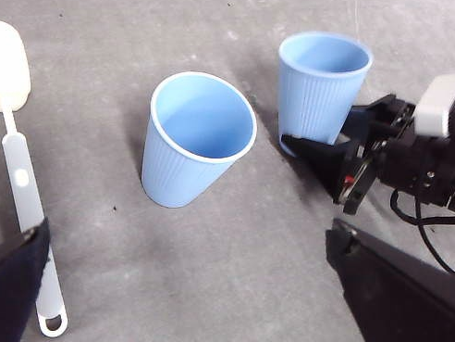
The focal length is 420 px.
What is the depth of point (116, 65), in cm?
45.9
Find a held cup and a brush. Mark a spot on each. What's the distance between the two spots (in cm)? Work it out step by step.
Held cup: pixel (322, 80), depth ≈ 36.7 cm
Brush: pixel (18, 178), depth ≈ 33.8 cm
Offset across the image ≈ 26.6 cm
Depth offset = 36.7 − 33.8 = 2.9 cm
Total distance = √(offset across the image² + depth offset²) = √(26.6² + 2.9²) = 26.8 cm
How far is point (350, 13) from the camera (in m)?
0.65
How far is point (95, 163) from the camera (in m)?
0.39
